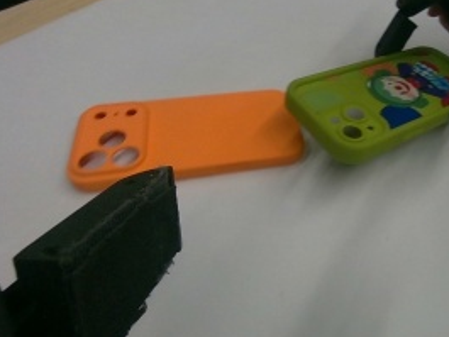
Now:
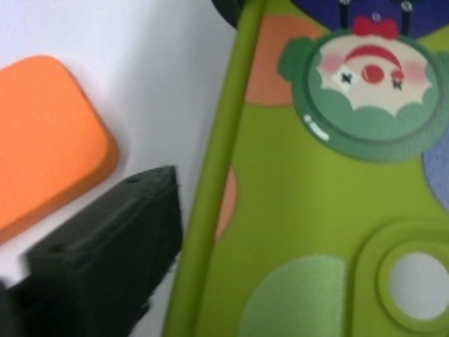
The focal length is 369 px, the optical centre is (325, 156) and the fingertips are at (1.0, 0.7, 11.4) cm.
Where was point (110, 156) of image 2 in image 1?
[298, 154]
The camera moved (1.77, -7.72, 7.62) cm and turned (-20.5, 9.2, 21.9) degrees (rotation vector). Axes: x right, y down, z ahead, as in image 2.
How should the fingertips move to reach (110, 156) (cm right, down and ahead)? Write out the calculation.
In image 1: (298, 154)
Lens distortion: small
With the camera's turn undone = (298, 154) rotated by (20.5, -9.2, -21.9) degrees = (209, 41)
Disparity in y = 41 - 156 = -115 px
Pixels from centre = 41 - 156 = -115 px
Depth = (focal length * move down - pixels from centre * move ahead) / disparity = (369 * (-7.72) - (-115) * 7.62) / (-115) = (-2848.68 - (-876.3)) / (-115) = -1972.38 / (-115) = 17.2 cm
Right of the camera = (x - centre x) * depth / focal length = (110 - 325) * 17.2 / 369 = -10.0 cm
Down from the camera = (y - centre y) * depth / focal length = (156 - 156) * 17.2 / 369 = 0.0 cm
Offset = (right, down, depth) - fingertips = (-10.0, 0.0, 17.2) - (1.0, 0.7, 11.4) = (-11.0, -0.7, 5.8) cm
Is that point where the fingertips would close? no
